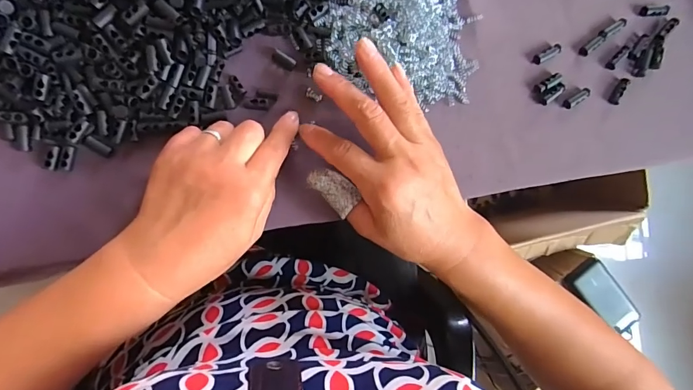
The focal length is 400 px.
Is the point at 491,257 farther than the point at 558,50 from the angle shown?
No

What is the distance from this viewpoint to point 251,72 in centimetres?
31.2

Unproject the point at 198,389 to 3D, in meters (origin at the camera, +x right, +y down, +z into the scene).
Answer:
(-0.078, 0.103, 0.211)

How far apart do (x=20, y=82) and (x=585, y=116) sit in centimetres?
45.0

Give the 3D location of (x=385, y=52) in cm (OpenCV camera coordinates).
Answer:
(3.1, -11.1, 31.1)

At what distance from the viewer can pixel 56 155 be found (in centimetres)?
28.5

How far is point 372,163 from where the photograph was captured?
0.266 metres

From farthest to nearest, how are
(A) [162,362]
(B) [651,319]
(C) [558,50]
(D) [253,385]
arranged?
(B) [651,319] → (C) [558,50] → (A) [162,362] → (D) [253,385]

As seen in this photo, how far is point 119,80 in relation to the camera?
0.931ft

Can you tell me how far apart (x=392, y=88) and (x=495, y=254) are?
146 millimetres

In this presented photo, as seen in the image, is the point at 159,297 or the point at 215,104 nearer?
the point at 159,297

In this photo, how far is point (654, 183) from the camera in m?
1.359

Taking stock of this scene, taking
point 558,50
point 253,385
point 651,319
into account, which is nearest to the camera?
point 253,385

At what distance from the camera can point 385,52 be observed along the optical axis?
0.311 m

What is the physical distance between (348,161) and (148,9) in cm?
17.6

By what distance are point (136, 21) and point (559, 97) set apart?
347 mm

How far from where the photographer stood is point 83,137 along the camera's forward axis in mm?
285

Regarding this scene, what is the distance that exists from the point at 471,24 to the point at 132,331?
0.345m

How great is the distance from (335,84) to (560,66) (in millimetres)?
218

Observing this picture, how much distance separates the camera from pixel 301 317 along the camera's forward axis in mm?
305

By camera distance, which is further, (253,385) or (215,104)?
(215,104)

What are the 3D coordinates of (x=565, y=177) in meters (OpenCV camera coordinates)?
(0.199, -0.016, 0.360)

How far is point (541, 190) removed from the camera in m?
0.900
